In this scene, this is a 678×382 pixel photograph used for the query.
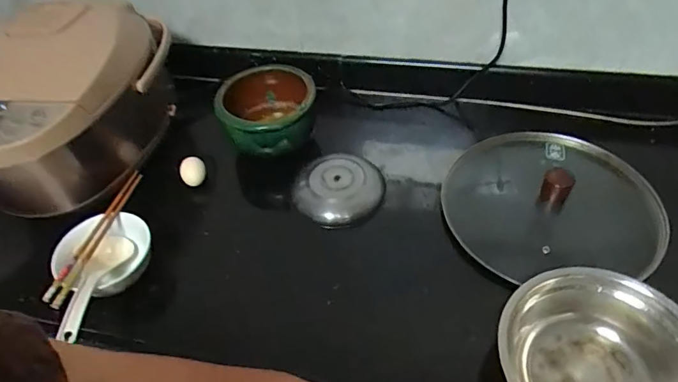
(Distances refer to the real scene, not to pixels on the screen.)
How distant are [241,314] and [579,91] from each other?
0.680m

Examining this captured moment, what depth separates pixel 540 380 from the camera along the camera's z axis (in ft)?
1.749

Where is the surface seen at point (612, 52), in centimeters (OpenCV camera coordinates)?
(45.3, -22.9, 78.6)

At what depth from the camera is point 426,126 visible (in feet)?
3.063

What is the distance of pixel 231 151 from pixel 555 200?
0.594 m

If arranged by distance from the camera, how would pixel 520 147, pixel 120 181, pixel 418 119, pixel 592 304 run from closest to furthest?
1. pixel 592 304
2. pixel 120 181
3. pixel 520 147
4. pixel 418 119

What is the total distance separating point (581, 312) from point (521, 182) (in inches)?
10.88

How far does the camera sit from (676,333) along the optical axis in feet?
1.693

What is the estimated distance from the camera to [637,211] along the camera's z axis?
0.773 m

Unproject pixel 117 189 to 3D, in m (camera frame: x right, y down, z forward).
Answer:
(-0.335, -0.002, 0.716)

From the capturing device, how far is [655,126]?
0.828 metres

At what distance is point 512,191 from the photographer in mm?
800

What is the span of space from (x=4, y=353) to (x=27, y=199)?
1.886 ft

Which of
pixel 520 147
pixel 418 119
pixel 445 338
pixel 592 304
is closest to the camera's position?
pixel 592 304

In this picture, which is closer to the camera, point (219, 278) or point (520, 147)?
point (219, 278)

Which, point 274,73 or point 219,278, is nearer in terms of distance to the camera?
point 219,278

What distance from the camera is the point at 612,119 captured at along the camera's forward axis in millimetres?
844

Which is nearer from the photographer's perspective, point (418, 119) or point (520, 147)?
point (520, 147)

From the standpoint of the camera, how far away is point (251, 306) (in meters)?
0.659

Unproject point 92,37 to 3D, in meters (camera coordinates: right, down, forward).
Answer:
(-0.390, -0.243, 0.752)

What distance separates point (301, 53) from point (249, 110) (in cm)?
14.8

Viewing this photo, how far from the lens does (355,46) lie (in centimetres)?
86.9

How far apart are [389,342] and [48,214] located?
521 mm
